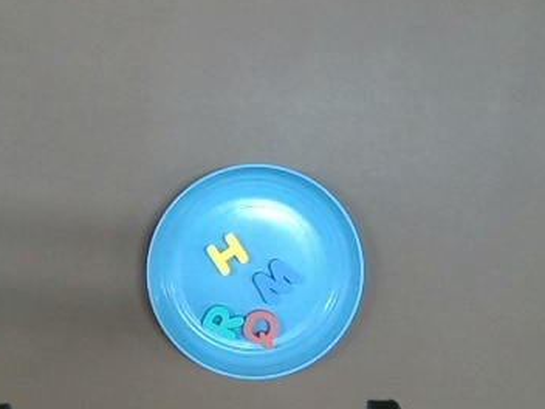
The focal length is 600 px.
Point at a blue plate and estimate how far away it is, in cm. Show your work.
Position in the image: (256, 267)
Edges: (147, 271), (363, 271)
Apparent size = 363 - 147 = 216 px
Real size ≈ 19.7 cm
Depth = focal length × real size / apparent size = 600 × 19.7 / 216 = 54.7 cm
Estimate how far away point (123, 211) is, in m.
0.564
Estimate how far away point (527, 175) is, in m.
0.571
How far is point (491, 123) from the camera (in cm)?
56.9
